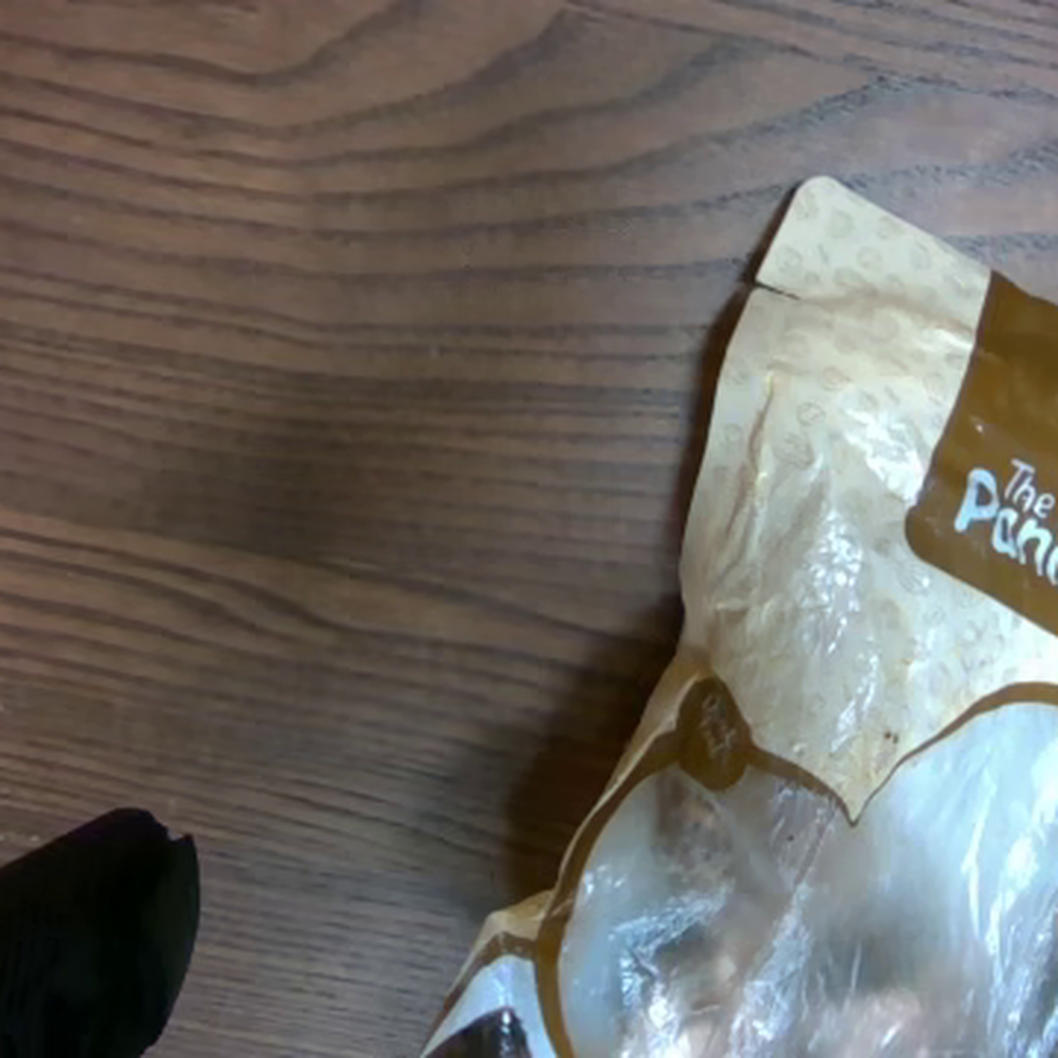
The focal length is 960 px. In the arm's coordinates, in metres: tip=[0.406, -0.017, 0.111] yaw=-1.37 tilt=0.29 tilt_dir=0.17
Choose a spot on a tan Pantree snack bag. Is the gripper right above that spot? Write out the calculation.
Tan Pantree snack bag: pixel (1006, 518)
Going straight down, the gripper lands at: (627, 597)
Gap right in the picture ≈ 0.072 m
Gap up in the picture ≈ 0.022 m
Picture right, in the arm's axes = (cos(yaw), sin(yaw)) = (cos(-1.37), sin(-1.37)) = (0.199, -0.980)
Picture up, in the arm's axes = (-sin(yaw), cos(yaw)) = (0.980, 0.199)
Move = gap right × picture right + gap up × picture up = 0.072 × (0.199, -0.980) + 0.022 × (0.980, 0.199) = (0.036, -0.066) m
New position = tip + move = (0.406, -0.017) + (0.036, -0.066) = (0.442, -0.083) m
Distance to move = √(0.036² + (-0.066)²) = 0.075 m
Lined up (within 0.02 m)? 0.075 ≥ 0.02, so no
